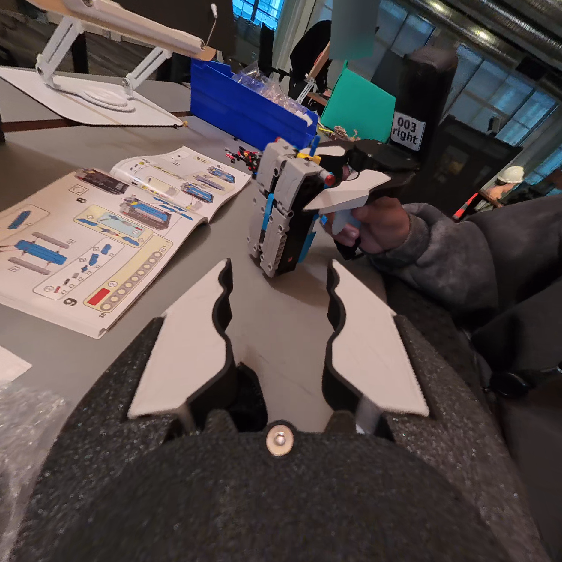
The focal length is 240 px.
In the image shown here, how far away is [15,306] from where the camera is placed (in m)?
0.159

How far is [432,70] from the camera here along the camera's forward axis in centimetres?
20.1

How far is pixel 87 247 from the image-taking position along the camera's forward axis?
0.205 metres

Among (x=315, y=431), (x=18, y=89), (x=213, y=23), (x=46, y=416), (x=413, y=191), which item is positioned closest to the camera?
(x=46, y=416)

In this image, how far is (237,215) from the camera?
0.345 m

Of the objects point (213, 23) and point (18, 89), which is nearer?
point (18, 89)

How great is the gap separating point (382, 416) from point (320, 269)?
27.8 cm

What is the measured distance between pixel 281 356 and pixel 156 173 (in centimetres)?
27.9

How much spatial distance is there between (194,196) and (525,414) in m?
0.445

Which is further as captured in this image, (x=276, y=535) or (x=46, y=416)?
(x=46, y=416)

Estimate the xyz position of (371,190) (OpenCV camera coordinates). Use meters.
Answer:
(0.081, -0.080, 0.214)

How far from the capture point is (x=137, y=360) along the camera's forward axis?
7.3 centimetres

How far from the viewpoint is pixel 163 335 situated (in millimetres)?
82

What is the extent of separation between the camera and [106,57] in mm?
2919

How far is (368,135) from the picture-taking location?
53.22 inches

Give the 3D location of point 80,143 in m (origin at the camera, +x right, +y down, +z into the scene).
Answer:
(-0.259, -0.178, 0.317)

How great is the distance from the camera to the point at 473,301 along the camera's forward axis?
13.40 inches

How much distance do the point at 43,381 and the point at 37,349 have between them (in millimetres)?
22

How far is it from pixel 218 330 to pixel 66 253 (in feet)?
0.622

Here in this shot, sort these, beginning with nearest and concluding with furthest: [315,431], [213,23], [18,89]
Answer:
[315,431], [18,89], [213,23]

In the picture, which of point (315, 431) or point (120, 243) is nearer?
point (315, 431)

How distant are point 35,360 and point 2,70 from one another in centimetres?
48.5

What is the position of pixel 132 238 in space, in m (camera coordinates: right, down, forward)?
(-0.137, -0.040, 0.226)
